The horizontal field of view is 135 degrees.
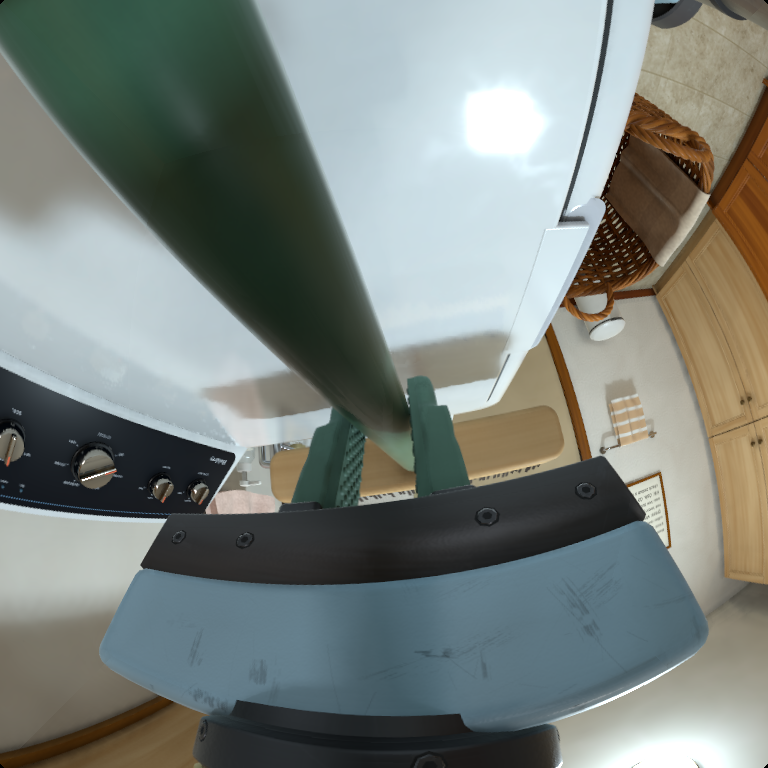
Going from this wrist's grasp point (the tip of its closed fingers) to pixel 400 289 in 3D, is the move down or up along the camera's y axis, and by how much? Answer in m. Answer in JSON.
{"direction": "up", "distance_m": 0.064}

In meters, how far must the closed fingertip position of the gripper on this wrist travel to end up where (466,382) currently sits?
0.232

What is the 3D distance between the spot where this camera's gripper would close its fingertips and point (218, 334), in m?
0.131

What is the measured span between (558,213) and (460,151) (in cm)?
6.8

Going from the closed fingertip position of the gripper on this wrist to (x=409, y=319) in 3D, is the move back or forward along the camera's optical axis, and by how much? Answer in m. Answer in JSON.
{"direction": "forward", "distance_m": 0.070}

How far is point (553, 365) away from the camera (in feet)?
5.871

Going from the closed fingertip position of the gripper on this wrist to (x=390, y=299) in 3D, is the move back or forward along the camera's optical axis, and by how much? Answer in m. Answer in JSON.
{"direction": "forward", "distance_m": 0.045}

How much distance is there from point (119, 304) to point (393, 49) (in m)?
0.191

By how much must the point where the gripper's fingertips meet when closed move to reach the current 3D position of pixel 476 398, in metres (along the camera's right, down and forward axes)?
(0.126, 0.012, 0.281)

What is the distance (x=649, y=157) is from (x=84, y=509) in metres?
1.090

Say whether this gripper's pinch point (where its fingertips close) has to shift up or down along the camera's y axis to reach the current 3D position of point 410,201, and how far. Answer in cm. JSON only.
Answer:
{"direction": "up", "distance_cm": 8.8}

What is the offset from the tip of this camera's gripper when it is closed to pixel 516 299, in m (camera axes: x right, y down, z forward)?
(0.092, -0.068, 0.059)

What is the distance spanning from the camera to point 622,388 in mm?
1653

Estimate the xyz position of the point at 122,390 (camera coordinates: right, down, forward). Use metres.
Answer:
(-0.261, 0.006, 0.252)

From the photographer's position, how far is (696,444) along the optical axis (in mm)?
1418

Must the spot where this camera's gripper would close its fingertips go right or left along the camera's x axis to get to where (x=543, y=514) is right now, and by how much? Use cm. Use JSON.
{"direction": "right", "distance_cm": 2.8}

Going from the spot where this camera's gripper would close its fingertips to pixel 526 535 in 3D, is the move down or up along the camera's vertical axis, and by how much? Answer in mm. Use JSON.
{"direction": "down", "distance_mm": 18}

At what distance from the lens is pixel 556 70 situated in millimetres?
65

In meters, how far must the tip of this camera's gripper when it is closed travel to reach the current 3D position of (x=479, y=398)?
0.312

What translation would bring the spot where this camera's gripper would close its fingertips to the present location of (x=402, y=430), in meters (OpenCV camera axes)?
(0.006, 0.010, -0.027)
